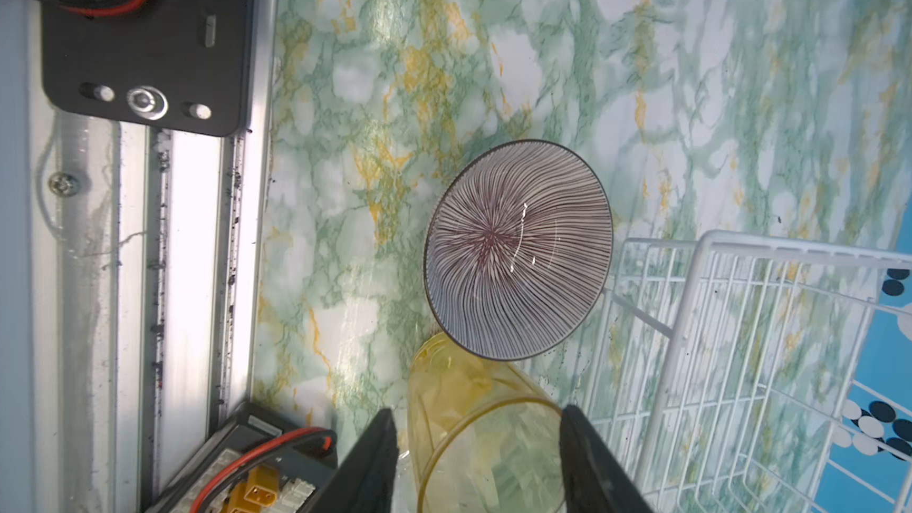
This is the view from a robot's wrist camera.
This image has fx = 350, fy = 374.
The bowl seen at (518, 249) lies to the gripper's right.
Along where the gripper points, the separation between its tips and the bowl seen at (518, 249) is 5.6 inches.
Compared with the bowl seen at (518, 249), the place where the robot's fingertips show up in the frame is lower.
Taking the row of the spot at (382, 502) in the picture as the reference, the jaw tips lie above it.
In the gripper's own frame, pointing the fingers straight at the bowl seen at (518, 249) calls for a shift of 1.2 inches right and 1.3 inches down.
